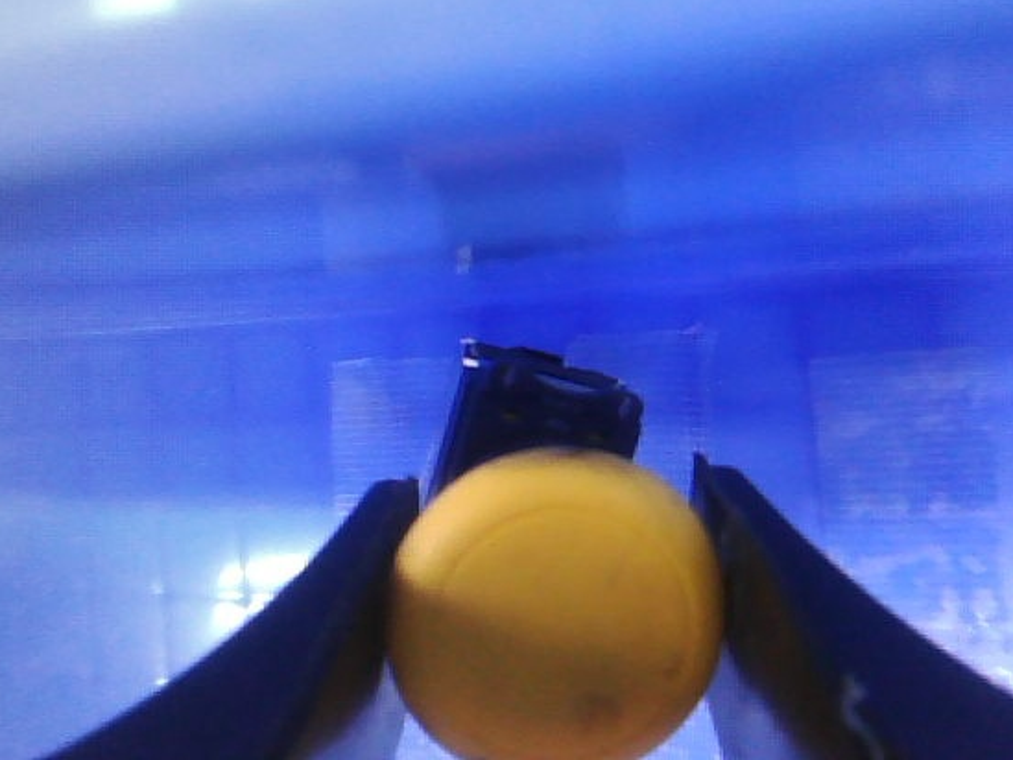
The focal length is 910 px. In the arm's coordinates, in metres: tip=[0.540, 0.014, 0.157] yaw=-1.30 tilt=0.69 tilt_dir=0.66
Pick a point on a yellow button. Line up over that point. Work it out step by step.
Yellow button: pixel (558, 600)
Going straight down, the gripper lands at: (561, 545)
Gap right in the image ≈ 0.007 m
Gap up in the image ≈ -0.005 m
Image right, in the arm's axes = (cos(yaw), sin(yaw)) = (cos(-1.30), sin(-1.30)) = (0.267, -0.964)
Image up, in the arm's axes = (-sin(yaw), cos(yaw)) = (0.964, 0.267)
Move = gap right × image right + gap up × image up = 0.007 × (0.267, -0.964) + (-0.005) × (0.964, 0.267) = (-0.003, -0.008) m
Goal = tip + move = (0.540, 0.014) + (-0.003, -0.008) = (0.537, 0.006) m
Distance to move = √((-0.003)² + (-0.008)²) = 0.009 m
Lined up before the move (within 0.02 m)? 0.009 < 0.02, so yes
